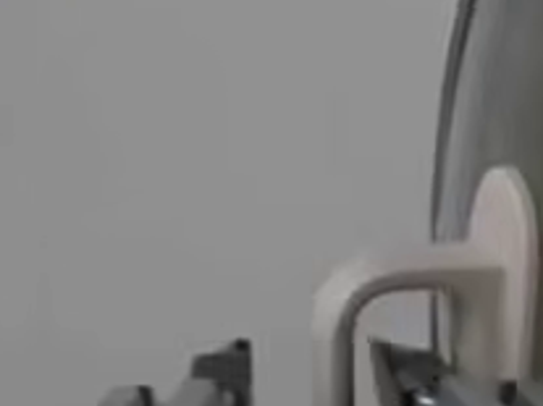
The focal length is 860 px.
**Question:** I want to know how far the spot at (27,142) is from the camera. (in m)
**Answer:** About 0.480 m from the camera.

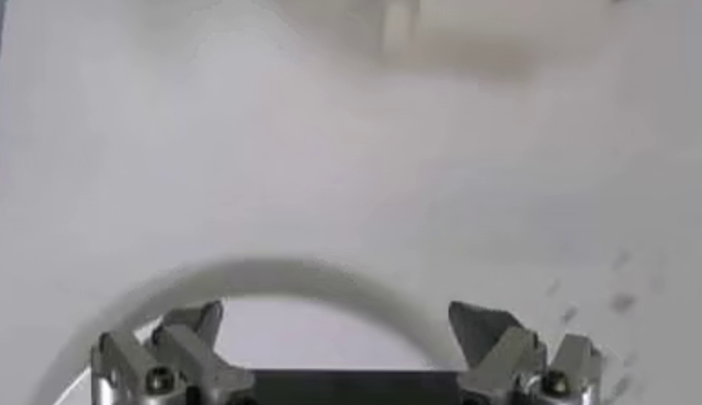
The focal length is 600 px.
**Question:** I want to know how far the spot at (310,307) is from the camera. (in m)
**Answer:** About 0.383 m from the camera.

